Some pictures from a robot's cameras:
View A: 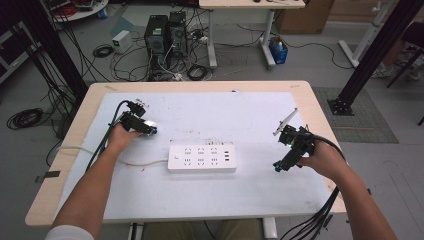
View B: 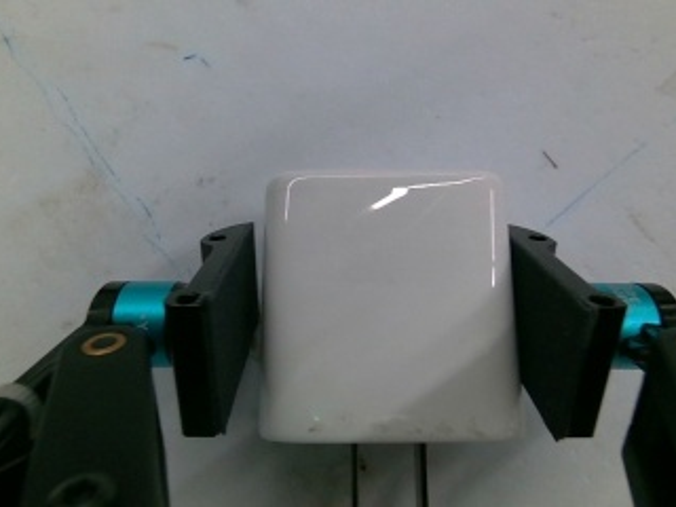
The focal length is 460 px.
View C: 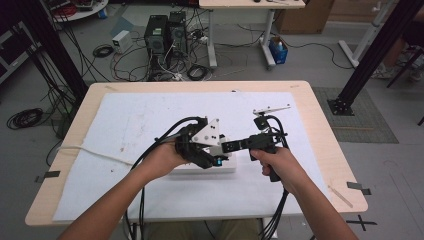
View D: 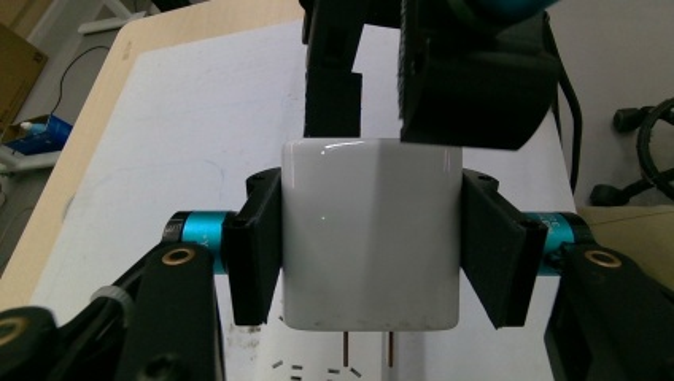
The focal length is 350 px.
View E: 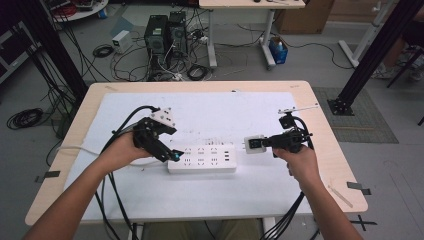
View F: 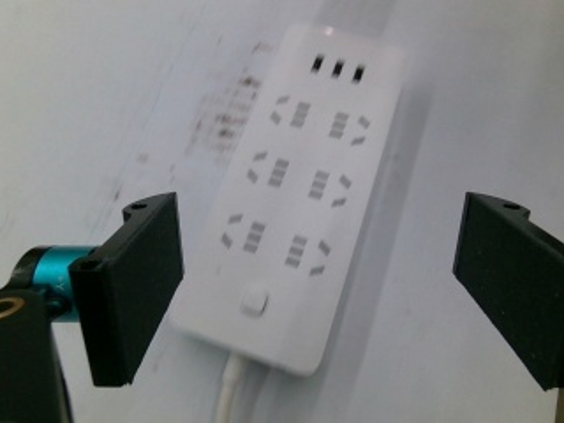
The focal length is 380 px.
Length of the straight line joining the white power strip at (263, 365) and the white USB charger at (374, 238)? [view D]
Best guess: 0.193 metres.

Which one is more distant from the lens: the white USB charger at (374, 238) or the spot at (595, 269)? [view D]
The white USB charger at (374, 238) is deeper.

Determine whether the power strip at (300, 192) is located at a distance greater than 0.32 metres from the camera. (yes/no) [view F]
no

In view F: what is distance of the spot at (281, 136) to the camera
Roughly 0.238 metres.

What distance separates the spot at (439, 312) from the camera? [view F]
About 0.227 metres from the camera.

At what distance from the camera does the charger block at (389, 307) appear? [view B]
Looks like 0.079 metres.

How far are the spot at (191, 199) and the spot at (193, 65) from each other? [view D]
The distance is about 0.202 metres.

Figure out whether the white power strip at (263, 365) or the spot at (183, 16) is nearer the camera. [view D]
I'd say the white power strip at (263, 365).

